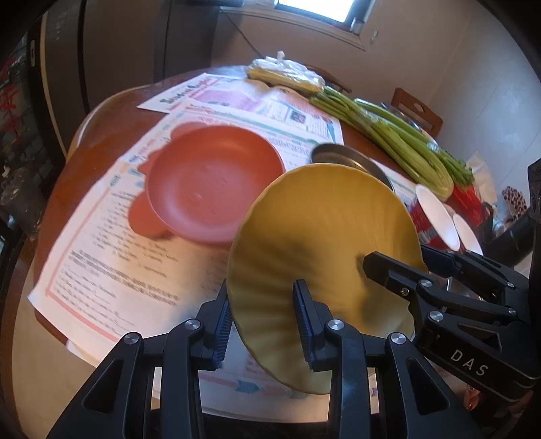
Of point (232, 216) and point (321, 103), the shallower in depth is point (232, 216).
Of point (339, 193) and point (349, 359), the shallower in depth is point (349, 359).
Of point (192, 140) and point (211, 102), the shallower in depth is point (192, 140).
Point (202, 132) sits 21cm from the camera.
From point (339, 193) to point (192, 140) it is 17cm.
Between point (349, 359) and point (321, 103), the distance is 52cm.
